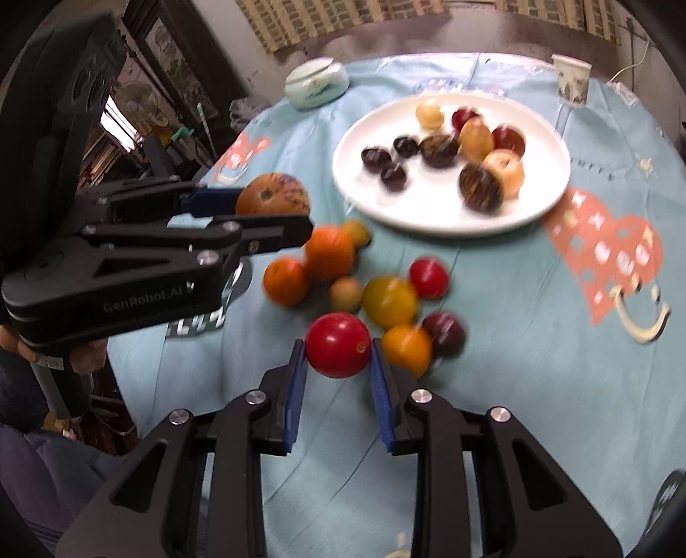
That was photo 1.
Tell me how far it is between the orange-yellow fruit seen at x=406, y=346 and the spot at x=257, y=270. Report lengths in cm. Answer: 18 cm.
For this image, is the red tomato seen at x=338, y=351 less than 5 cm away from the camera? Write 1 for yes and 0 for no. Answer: 0
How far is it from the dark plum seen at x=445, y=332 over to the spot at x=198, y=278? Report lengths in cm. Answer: 14 cm.
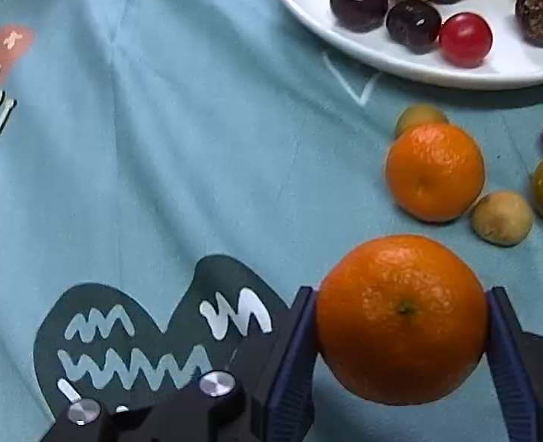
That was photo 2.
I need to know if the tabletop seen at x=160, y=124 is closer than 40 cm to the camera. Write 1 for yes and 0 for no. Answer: 1
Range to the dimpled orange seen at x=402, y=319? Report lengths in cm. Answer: 10 cm.
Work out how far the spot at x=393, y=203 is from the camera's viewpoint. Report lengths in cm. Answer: 22 cm.
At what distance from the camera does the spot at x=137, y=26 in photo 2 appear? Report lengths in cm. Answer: 30 cm.
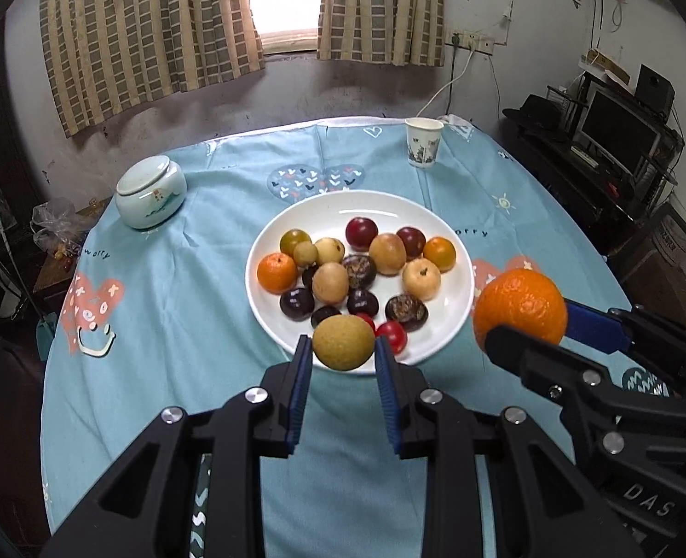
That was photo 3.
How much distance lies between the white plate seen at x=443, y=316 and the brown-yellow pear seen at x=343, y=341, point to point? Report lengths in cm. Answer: 20 cm.
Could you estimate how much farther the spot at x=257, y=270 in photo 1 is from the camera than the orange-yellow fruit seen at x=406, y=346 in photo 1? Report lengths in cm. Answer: 12 cm.
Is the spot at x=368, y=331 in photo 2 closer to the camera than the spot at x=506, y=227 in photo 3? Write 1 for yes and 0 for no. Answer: 1
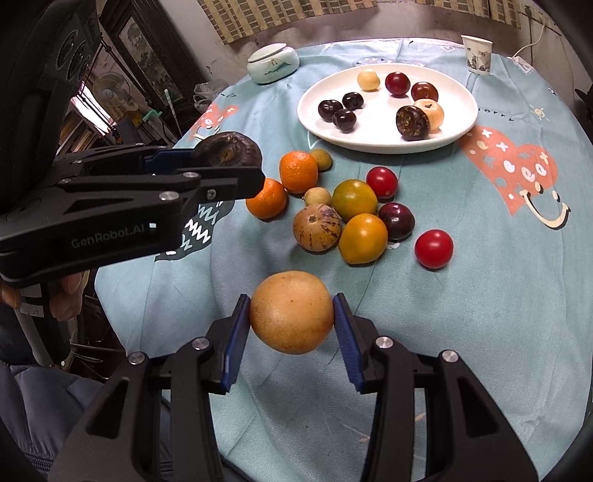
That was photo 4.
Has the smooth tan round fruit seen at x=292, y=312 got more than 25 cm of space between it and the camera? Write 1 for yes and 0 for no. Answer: 0
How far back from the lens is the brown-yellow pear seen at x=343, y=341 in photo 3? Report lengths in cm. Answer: 11 cm.
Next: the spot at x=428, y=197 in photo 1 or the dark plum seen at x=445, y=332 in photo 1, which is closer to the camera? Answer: The dark plum seen at x=445, y=332 in photo 1.
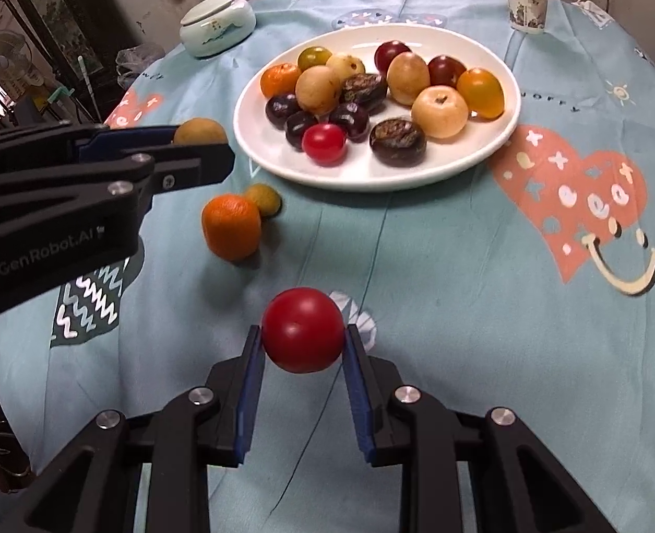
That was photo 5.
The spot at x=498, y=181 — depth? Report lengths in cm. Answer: 20 cm.
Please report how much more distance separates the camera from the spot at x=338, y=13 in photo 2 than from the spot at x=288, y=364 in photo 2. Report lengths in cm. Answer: 16 cm.
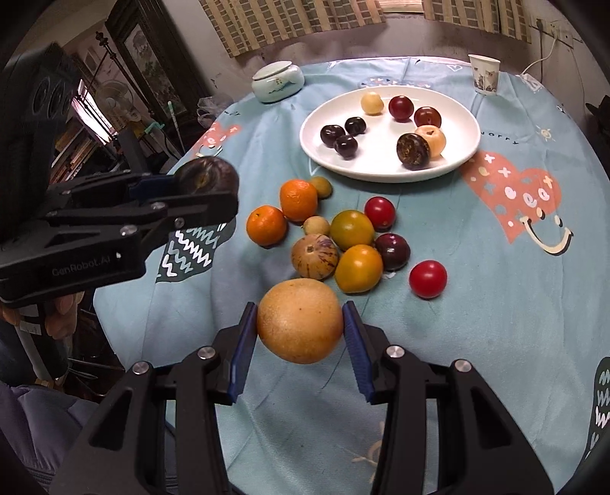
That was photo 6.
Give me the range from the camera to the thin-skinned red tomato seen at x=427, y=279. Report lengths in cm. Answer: 16 cm.
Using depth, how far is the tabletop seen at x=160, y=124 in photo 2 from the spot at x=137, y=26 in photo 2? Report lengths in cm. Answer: 10 cm.
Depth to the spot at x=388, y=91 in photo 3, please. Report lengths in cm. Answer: 95 cm.
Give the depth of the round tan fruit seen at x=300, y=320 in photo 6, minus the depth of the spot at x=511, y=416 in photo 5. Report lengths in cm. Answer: 4 cm.
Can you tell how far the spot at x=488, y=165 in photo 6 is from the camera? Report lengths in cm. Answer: 21 cm.
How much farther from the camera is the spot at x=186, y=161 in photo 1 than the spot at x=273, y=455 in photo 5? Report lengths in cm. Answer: 227 cm.
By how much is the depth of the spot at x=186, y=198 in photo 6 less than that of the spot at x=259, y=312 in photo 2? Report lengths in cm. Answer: 8 cm.
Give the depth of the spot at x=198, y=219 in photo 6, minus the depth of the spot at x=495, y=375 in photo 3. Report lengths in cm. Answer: -15 cm.
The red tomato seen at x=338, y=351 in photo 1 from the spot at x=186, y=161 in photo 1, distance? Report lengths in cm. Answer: 323 cm.
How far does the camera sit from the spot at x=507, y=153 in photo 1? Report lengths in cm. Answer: 18 cm.
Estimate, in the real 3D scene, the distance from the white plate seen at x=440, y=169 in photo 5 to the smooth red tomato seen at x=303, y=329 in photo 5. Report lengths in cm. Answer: 13 cm.
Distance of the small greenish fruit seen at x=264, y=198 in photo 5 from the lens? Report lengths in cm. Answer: 23 cm.
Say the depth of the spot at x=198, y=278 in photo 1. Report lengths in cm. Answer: 7 cm.
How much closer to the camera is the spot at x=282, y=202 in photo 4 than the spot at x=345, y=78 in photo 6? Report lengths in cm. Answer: 21 cm.
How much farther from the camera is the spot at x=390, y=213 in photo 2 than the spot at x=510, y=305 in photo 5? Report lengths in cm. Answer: 5 cm.
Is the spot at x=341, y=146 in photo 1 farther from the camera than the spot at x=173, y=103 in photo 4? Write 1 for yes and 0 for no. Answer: 0
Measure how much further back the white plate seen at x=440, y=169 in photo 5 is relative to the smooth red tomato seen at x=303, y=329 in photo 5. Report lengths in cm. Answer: 7 cm.
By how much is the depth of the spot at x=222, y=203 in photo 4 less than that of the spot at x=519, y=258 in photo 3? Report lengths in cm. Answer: 8 cm.
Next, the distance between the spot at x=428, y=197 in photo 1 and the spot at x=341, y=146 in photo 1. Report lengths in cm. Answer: 12 cm.
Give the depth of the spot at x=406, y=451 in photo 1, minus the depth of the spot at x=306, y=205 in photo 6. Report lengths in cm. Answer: -17 cm.
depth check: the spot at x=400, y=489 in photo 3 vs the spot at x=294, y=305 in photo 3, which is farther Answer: The spot at x=294, y=305 in photo 3.
